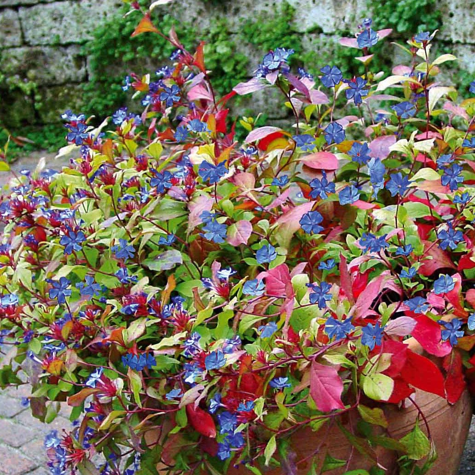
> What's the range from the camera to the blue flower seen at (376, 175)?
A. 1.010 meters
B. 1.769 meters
A.
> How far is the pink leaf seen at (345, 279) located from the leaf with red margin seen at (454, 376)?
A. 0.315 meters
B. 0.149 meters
B.
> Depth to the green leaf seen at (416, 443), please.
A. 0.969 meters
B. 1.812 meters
A.
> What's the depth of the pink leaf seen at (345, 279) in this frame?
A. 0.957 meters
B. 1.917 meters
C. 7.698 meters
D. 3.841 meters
A.
